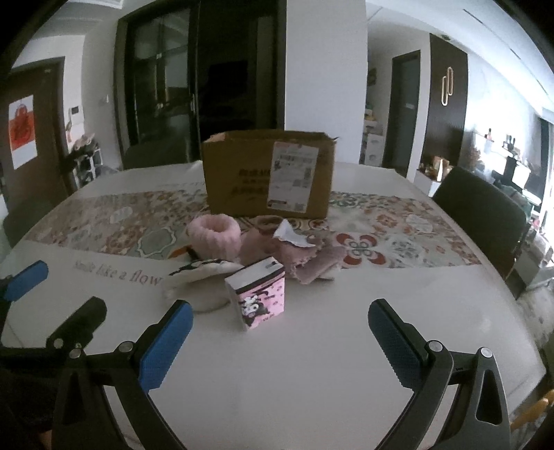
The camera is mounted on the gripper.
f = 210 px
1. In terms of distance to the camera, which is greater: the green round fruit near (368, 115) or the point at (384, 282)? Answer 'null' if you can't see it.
null
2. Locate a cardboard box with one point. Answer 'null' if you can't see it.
(267, 177)
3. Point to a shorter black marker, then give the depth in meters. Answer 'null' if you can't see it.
null
